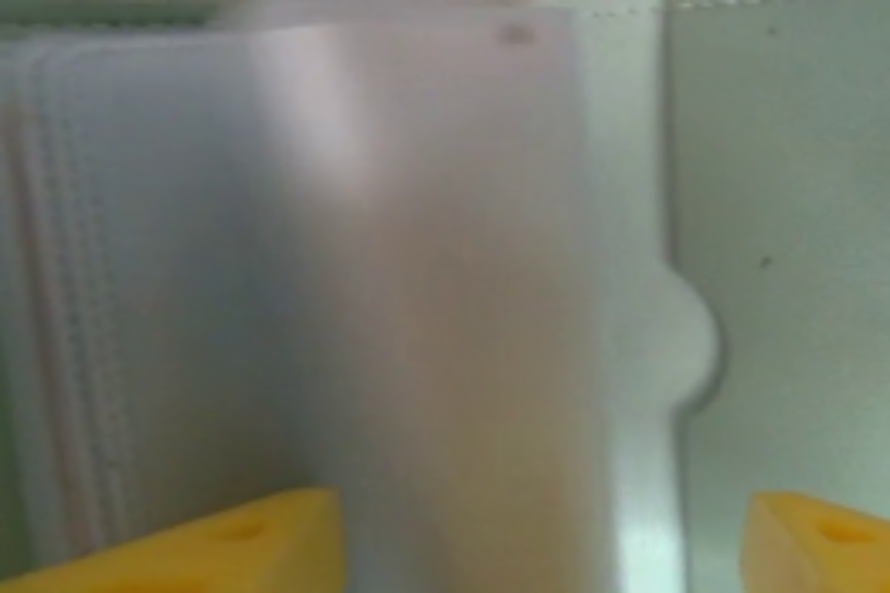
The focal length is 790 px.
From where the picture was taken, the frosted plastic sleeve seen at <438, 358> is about 3.6 inches away.
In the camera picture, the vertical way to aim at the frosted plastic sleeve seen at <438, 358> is up.
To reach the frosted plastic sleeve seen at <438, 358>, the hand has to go left.
